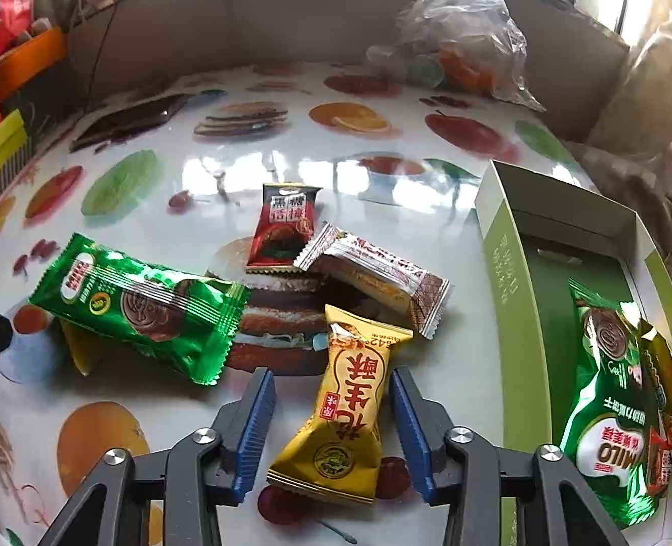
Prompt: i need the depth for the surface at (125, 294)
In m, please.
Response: ~0.126 m

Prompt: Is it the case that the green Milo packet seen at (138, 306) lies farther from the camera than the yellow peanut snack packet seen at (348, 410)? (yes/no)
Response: yes

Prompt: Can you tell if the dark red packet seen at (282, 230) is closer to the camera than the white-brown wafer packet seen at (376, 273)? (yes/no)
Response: no

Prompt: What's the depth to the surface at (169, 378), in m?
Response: ~0.123 m

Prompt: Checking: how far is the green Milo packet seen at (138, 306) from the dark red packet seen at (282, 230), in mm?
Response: ~85 mm

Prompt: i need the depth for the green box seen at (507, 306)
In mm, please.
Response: ~133 mm

